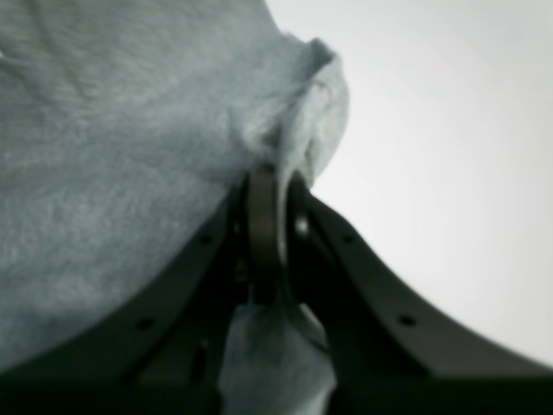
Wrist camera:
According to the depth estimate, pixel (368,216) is 0.211 meters from the camera.
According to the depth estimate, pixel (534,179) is 0.229 meters from the camera.
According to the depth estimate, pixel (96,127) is 0.143 meters from the camera.
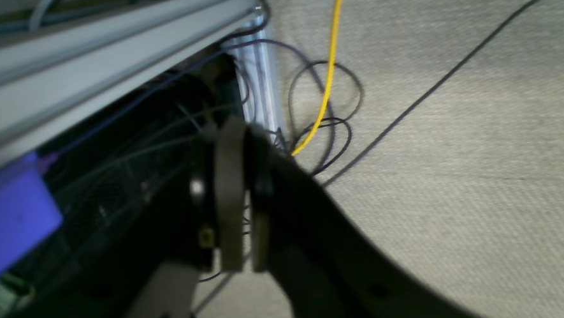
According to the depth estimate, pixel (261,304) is 1.021 meters from the camera.
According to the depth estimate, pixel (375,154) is 0.700 meters from the camera.
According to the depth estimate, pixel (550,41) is 0.550 meters from the camera.
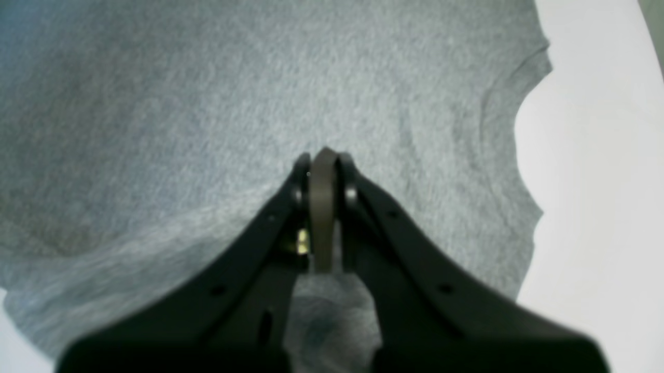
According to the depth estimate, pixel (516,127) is 0.227 meters from the camera.
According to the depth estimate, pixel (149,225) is 0.186 meters from the camera.
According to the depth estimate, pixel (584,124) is 0.232 meters from the camera.
